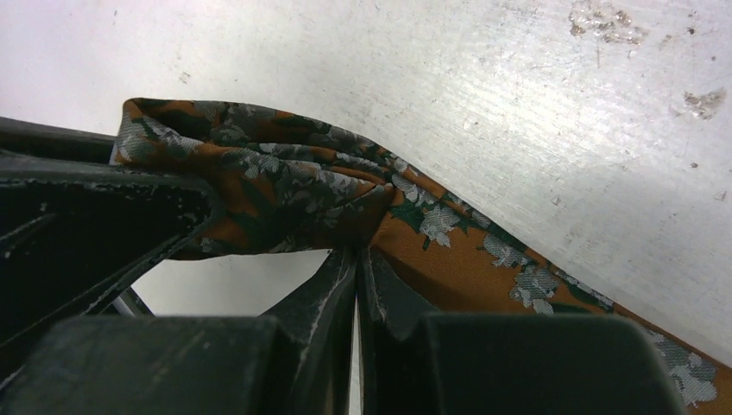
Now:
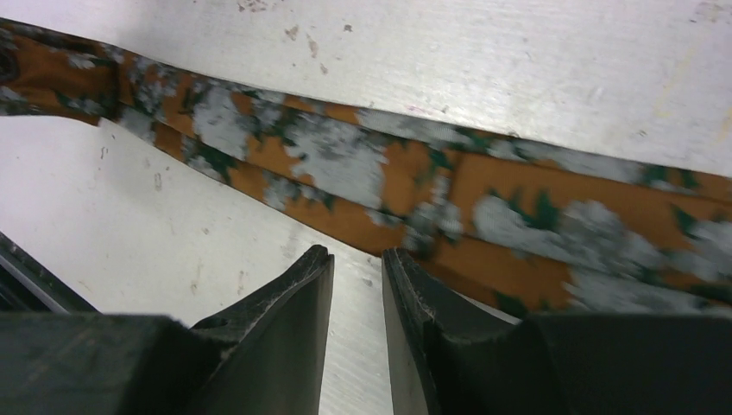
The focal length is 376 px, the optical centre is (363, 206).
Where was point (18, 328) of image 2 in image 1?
on the gripper
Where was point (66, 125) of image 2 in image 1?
hidden
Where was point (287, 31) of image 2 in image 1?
[692, 97]
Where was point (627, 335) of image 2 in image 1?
on the gripper
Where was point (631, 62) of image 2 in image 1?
out of view
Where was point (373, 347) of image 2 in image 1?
out of view
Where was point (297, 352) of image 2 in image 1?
on the gripper
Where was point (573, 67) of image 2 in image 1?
out of view
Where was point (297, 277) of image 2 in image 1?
on the gripper
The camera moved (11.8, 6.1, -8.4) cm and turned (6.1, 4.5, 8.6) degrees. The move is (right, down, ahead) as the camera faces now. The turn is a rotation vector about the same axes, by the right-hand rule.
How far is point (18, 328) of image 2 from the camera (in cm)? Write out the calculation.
Same point in image 1: it moves with the camera, so can't triangulate
Depth by eye ≈ 3.3 cm
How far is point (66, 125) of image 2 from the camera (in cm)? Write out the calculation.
Same point in image 1: hidden, so can't triangulate
Depth by eye ≈ 28.3 cm
